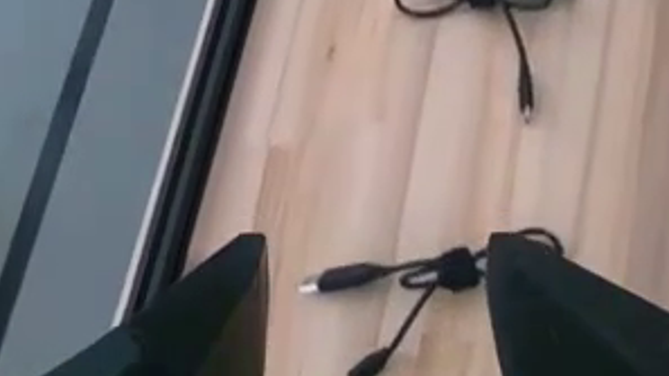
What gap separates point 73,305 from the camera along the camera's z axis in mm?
1492

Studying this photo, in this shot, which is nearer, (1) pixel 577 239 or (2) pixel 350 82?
(1) pixel 577 239

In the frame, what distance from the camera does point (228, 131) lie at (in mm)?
465

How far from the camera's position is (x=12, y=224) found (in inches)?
63.83

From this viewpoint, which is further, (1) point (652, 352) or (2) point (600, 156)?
(2) point (600, 156)

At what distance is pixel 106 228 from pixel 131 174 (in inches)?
4.85

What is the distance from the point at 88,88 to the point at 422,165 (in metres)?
1.414

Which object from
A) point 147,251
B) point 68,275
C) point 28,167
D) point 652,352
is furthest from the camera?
point 28,167

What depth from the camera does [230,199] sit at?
450 mm

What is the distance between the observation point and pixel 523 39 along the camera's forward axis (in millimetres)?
405

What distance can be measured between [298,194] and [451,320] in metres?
0.117

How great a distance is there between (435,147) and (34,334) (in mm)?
1332

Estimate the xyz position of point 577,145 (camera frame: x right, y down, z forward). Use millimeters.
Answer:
(125, -22, 377)

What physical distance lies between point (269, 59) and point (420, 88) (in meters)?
0.107

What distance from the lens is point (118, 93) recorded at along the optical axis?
1.619 meters

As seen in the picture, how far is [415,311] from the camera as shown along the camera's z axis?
0.383 meters

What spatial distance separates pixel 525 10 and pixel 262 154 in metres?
0.177

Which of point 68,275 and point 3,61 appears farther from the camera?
point 3,61

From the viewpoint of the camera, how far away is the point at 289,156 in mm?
442

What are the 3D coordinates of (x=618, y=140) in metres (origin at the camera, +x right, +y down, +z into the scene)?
(0.143, -0.024, 0.370)

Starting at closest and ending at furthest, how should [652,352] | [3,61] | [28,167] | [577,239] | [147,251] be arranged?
[652,352]
[577,239]
[147,251]
[28,167]
[3,61]

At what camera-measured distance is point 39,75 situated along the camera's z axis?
173.7 cm

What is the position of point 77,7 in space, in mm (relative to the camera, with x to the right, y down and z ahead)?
(-635, -446, 1760)
